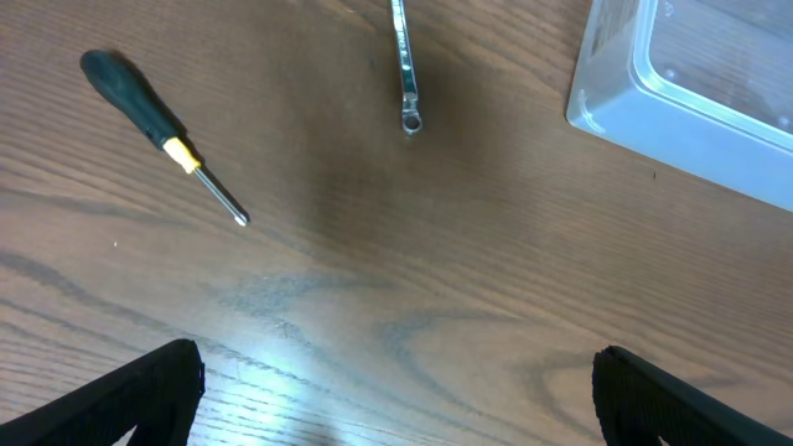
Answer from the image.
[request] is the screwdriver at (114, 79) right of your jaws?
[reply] No
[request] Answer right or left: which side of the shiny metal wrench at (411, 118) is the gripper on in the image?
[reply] Left
